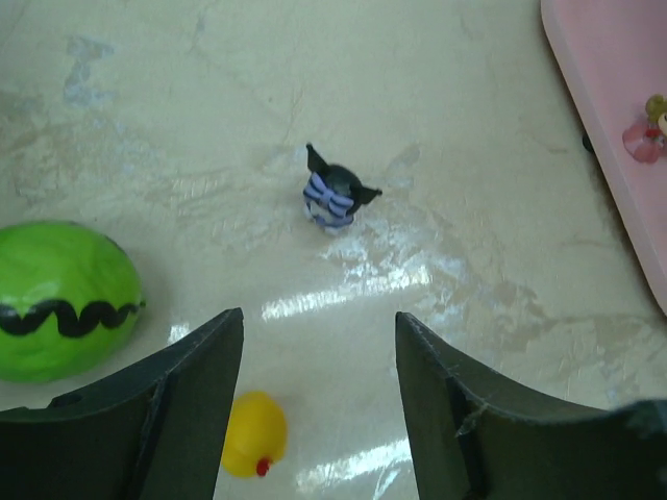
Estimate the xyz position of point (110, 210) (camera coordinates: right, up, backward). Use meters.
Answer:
(-0.149, 0.028, -0.263)

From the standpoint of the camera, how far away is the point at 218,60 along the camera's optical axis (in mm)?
304

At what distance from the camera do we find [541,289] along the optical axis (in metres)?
0.299

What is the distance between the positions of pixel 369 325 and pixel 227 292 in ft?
0.313

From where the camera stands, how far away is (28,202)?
0.255 m

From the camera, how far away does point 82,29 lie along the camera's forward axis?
0.293m

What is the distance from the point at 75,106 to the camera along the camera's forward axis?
277 millimetres

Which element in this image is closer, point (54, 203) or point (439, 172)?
point (54, 203)

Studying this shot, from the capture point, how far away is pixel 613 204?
329 mm

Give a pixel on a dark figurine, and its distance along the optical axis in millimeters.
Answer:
(331, 194), 238 millimeters

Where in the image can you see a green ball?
[62,297]

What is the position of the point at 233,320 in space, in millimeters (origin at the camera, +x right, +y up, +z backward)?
(-35, -22, -134)

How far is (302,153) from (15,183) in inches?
7.37

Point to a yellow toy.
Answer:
[253, 432]

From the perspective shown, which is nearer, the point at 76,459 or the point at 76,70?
the point at 76,459

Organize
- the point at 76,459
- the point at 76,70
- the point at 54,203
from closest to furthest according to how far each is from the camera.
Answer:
1. the point at 76,459
2. the point at 54,203
3. the point at 76,70

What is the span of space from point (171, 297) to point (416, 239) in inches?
6.68

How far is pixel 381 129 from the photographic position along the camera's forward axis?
31.2cm

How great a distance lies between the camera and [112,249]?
0.680 ft

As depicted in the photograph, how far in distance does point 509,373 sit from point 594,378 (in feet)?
0.219
